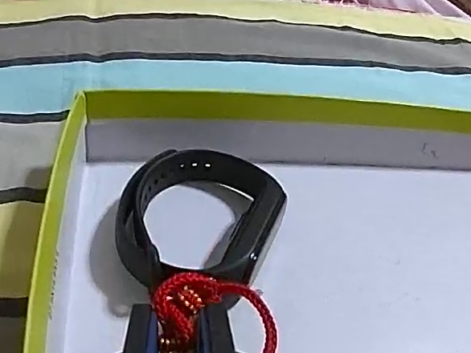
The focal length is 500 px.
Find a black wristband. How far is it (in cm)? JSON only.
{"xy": [166, 169], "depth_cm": 18.2}
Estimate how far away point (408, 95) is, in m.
0.264
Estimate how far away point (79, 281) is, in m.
0.156
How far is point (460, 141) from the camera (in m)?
0.206
